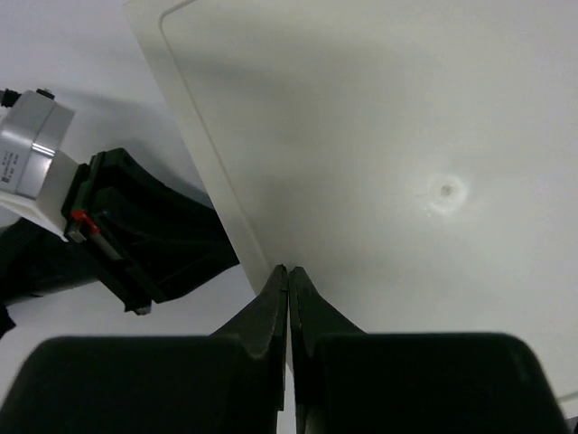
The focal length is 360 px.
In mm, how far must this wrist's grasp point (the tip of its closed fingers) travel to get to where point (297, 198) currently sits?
33

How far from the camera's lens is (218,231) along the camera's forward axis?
10.44 inches

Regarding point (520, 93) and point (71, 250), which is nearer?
point (520, 93)

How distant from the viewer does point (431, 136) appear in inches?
6.07

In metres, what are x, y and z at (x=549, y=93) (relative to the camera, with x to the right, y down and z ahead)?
(0.109, -0.055, 0.151)

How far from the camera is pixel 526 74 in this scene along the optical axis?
0.494ft

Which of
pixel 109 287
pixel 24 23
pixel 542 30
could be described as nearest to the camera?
pixel 542 30

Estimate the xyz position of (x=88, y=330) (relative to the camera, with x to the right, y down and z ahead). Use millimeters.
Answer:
(-196, 104, 335)

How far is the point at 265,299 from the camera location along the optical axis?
103 millimetres

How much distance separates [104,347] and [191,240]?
22.0cm

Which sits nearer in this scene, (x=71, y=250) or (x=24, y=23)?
(x=71, y=250)

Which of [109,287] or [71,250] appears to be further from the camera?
[109,287]

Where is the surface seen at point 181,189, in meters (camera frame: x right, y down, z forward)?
(-0.097, -0.027, 0.304)

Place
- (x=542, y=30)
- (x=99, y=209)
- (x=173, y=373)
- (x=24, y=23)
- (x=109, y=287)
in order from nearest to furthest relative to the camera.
(x=173, y=373) < (x=542, y=30) < (x=99, y=209) < (x=109, y=287) < (x=24, y=23)

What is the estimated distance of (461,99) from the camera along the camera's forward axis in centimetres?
15.2

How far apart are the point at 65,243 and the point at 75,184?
0.116 ft

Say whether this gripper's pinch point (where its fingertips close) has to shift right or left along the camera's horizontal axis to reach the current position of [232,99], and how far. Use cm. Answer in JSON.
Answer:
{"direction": "left", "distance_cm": 2.5}

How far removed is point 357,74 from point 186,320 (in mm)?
265

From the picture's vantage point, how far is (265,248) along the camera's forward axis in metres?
0.159

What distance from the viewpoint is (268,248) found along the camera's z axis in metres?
0.158

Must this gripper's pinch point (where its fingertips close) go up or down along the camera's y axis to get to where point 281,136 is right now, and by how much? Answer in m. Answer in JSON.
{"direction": "up", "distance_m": 0.059}

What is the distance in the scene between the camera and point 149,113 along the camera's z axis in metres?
0.294

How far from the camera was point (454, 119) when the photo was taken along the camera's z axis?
0.503 feet

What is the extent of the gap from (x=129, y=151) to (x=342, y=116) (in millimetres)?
218

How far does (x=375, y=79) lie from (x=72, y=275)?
0.228 meters

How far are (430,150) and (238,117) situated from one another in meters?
0.085

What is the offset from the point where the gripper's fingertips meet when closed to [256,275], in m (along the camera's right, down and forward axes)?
(-0.015, 0.003, 0.012)
